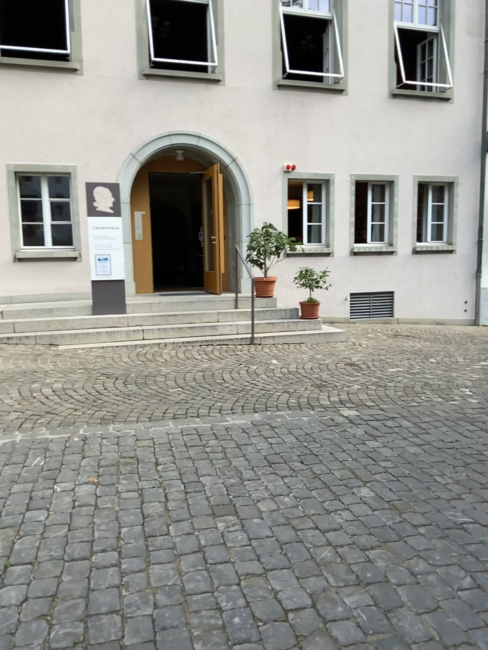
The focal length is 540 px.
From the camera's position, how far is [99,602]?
84.1 inches

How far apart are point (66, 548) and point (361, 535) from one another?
1.42 metres

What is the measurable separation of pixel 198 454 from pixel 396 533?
61.4 inches

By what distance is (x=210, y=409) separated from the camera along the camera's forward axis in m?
4.98

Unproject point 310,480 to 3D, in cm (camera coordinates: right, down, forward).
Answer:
(41, 98, 337)

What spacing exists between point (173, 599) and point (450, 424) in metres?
3.22

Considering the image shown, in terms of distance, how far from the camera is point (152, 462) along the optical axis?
11.9ft

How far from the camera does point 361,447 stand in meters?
4.03

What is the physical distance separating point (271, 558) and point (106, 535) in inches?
32.2

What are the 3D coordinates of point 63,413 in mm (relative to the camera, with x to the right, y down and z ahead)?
(-1571, 787, 4664)

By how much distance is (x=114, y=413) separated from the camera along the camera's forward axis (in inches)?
186

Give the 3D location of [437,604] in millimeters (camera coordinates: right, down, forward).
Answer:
(767, 1124, 2152)

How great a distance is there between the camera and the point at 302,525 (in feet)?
9.09

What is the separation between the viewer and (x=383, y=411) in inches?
197

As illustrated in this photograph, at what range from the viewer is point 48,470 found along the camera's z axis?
347 cm

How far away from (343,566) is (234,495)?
89 cm

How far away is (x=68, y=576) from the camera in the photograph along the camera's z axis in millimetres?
2303
